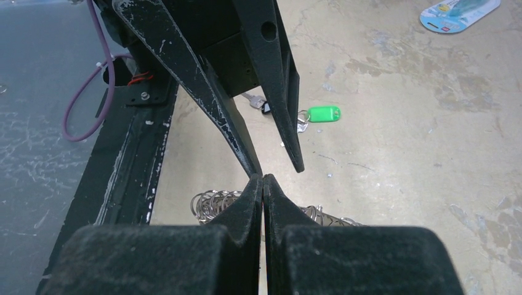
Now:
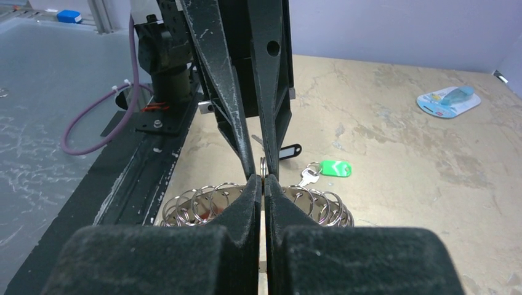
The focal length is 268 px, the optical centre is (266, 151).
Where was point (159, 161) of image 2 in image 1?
[153, 133]
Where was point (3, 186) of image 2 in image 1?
[25, 178]
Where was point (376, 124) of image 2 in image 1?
[370, 55]
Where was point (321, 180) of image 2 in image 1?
[309, 129]
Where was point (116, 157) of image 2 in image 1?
[113, 136]
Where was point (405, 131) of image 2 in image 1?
[404, 58]
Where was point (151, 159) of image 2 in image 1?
[145, 132]
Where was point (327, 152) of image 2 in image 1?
[316, 97]
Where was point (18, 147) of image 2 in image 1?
[28, 140]
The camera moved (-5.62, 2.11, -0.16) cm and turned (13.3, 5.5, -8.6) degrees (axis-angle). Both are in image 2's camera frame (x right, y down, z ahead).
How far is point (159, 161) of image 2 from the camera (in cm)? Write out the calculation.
In image 1: (153, 133)
Lens distortion: small
Corrected for the turn = (153, 133) rotated by (-13.3, -5.5, 8.6) degrees = (120, 176)
Shift in x = 120 - 159 = -39 px
Pixels from centre = 120 - 266 = -146 px
Depth = (focal length * move right - pixels from centre * move ahead) / shift = (268 * (-5.62) - (-146) * (-0.16)) / (-39) = (-1506.16 - 23.36) / (-39) = -1529.52 / (-39) = 39.2 cm
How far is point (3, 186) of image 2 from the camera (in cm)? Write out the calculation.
In image 1: (25, 178)
Lens distortion: small
Corrected for the turn = (25, 178) rotated by (-13.3, -5.5, 8.6) degrees = (-43, 205)
Shift in x = -43 - 3 = -46 px
Pixels from centre = -43 - 266 = -309 px
Depth = (focal length * move right - pixels from centre * move ahead) / shift = (268 * (-5.62) - (-309) * (-0.16)) / (-46) = (-1506.16 - 49.44) / (-46) = -1555.6 / (-46) = 33.8 cm
